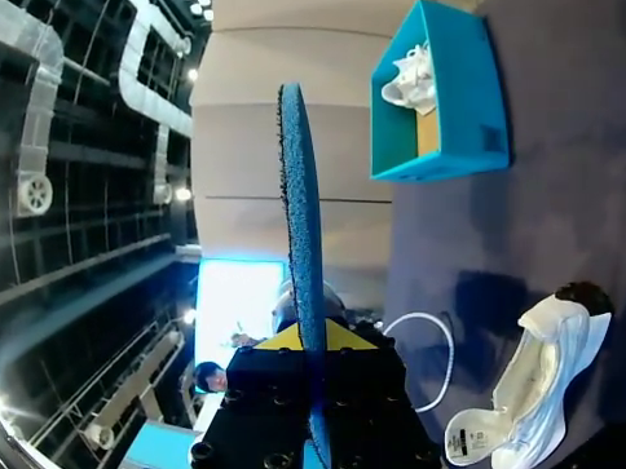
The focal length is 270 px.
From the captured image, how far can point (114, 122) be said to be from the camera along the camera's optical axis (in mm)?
3510

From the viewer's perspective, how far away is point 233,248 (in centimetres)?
207.1

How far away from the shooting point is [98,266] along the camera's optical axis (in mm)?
3615

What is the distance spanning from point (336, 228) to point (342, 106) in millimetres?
886

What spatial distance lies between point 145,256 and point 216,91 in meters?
4.434

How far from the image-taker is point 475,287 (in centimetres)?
44.6

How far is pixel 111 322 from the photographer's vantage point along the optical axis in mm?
3552

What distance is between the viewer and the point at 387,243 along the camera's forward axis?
6.921ft

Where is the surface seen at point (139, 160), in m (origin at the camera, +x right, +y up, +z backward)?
(-3.322, 1.359, -4.285)

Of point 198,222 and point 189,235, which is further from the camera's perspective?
point 189,235

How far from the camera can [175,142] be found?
16.907 feet

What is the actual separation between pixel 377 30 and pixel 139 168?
4712 millimetres

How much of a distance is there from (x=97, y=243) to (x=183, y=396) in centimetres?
369.0

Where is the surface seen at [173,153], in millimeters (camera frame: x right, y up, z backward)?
(-3058, 1751, -5226)

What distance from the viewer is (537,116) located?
0.863 ft

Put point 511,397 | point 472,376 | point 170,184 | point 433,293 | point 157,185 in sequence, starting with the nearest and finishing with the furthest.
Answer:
point 511,397
point 472,376
point 433,293
point 157,185
point 170,184

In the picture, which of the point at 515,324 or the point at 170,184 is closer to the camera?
the point at 515,324

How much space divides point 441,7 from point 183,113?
19.395ft

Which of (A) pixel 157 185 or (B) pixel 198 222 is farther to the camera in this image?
(A) pixel 157 185

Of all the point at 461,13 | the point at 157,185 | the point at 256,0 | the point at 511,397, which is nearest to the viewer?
the point at 511,397

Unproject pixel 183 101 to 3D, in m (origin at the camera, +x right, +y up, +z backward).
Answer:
(-2.789, 2.799, -4.822)

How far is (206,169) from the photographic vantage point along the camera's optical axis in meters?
1.828

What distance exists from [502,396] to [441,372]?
1.136 ft
